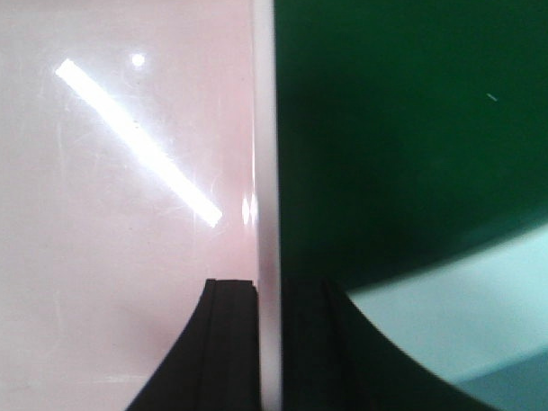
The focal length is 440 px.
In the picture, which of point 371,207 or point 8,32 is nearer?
point 8,32

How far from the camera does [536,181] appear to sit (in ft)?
0.952

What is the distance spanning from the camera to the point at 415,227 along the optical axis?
0.953 feet

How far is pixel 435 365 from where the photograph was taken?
246 millimetres

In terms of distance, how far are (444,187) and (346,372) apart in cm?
23.9

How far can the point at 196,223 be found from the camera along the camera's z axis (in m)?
0.205

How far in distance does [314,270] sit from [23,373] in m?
0.166

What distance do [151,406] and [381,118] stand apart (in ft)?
0.841

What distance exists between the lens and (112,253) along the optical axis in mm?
203

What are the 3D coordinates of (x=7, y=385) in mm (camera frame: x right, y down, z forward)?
(-124, 84, 211)

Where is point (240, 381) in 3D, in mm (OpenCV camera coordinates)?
(-6, 30, 77)

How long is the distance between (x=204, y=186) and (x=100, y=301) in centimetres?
7.0

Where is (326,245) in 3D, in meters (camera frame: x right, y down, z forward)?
(0.033, 0.025, 0.288)

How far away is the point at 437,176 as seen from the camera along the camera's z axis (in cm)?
29.2

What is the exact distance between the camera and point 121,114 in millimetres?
200

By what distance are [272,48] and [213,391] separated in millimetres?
169

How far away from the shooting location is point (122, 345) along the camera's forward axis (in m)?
0.205

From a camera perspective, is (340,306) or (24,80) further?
(24,80)

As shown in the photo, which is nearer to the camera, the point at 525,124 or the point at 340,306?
the point at 340,306

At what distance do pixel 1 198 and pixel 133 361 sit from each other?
3.83 inches

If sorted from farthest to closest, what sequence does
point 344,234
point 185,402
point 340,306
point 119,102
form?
point 344,234 > point 119,102 > point 340,306 > point 185,402

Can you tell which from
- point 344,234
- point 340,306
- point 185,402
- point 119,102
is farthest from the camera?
point 344,234

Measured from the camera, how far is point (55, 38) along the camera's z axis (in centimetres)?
20.4
